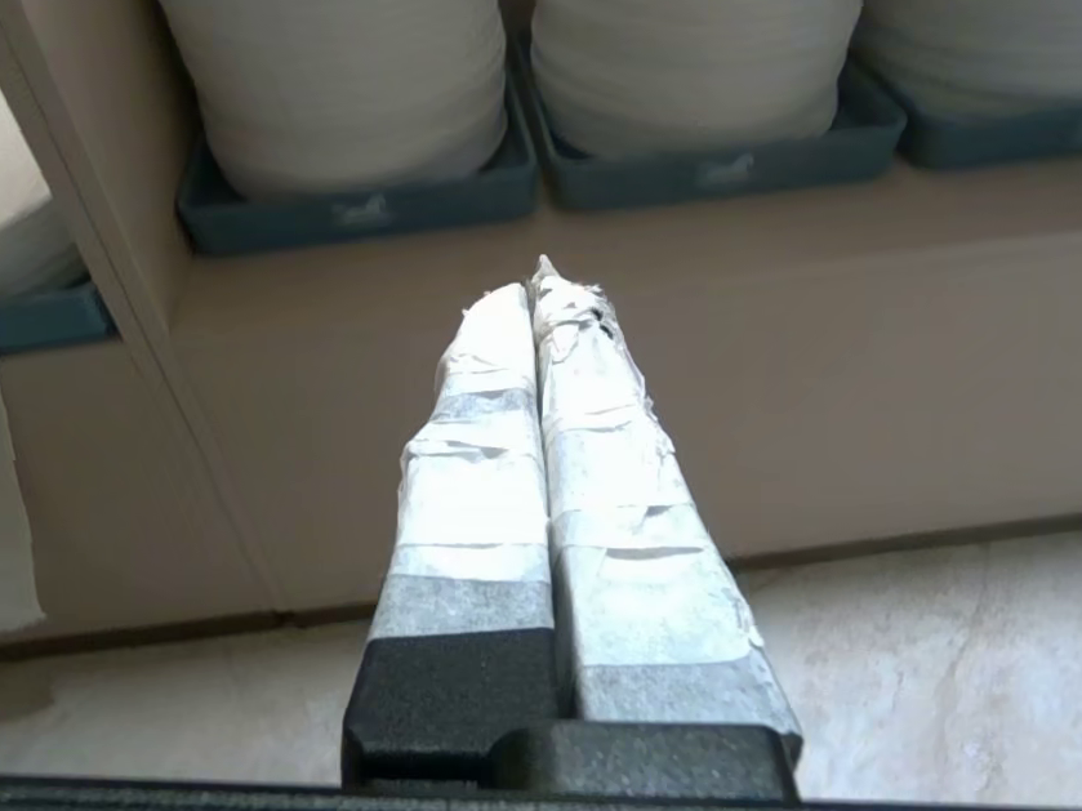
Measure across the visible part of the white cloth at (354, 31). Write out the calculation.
Physical size ≈ 21.9 cm
Endpoints: (176, 41), (499, 23)
Size in pixels = √((499 − 176)² + (41 − 23)²) = 324 px
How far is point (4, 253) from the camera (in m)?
0.523
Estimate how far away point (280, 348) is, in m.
0.558
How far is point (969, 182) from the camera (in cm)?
59.1
